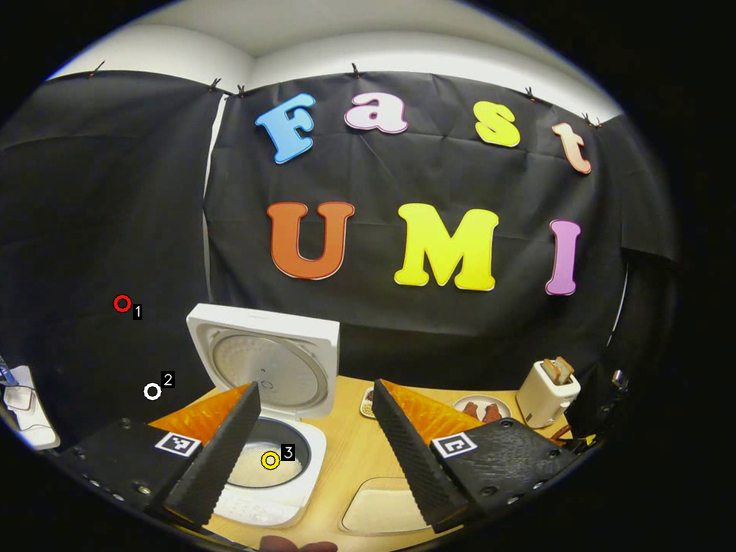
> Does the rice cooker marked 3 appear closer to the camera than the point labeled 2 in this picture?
yes
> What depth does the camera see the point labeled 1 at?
47.7 cm
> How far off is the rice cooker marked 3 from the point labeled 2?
66.2 cm
